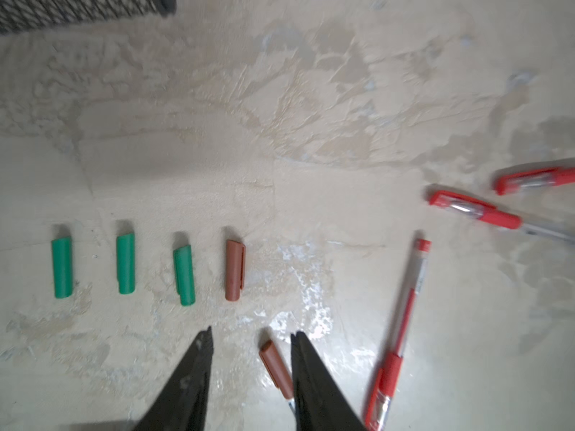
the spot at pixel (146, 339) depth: 17.4 cm
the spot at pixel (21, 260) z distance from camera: 15.6 cm
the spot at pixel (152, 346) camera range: 17.5 cm
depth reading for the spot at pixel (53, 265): 15.4 cm
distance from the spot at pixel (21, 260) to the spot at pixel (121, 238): 8.4 cm
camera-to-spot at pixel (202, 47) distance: 16.5 cm
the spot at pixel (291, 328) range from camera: 19.0 cm
